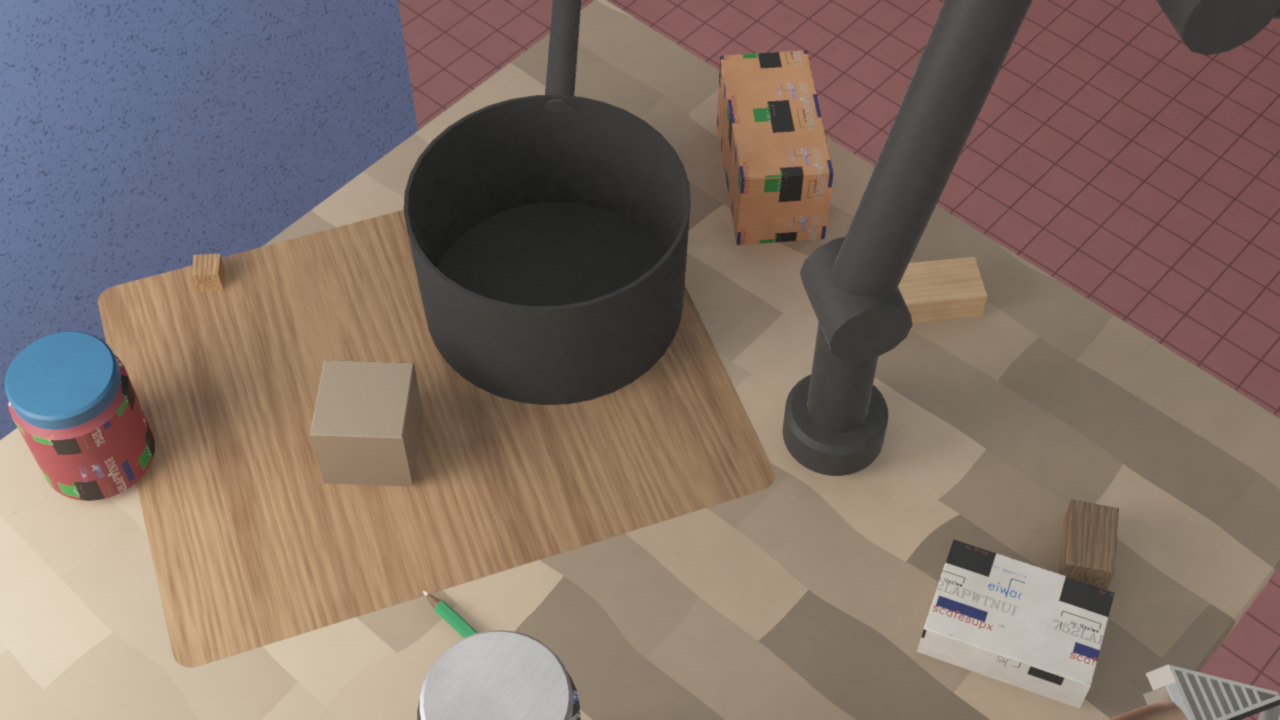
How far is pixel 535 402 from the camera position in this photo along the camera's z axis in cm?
119.6

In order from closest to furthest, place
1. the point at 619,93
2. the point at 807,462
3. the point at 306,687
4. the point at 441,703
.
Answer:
the point at 441,703, the point at 306,687, the point at 807,462, the point at 619,93

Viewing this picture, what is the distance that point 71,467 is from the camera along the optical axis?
111.0cm

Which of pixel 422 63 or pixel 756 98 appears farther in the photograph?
pixel 422 63

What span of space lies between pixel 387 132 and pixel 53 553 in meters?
0.82

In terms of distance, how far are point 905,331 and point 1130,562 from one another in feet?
0.78

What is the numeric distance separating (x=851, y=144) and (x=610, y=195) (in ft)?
3.80

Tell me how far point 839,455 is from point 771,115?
0.28m

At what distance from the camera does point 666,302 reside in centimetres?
117.2

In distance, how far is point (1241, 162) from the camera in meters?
2.36

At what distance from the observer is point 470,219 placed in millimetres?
1283

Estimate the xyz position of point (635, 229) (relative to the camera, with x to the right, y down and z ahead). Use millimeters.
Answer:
(-3, -101, 1290)

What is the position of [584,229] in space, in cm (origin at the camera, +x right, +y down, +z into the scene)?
(-4.3, -10.1, 129.0)

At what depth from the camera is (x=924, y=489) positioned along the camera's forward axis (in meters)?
1.16

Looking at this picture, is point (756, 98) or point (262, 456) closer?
point (262, 456)

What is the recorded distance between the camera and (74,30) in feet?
4.68

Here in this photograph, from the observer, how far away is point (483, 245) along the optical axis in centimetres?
128.1

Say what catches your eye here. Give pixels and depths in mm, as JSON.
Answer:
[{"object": "box", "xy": [1017, 623], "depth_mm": 1058}]
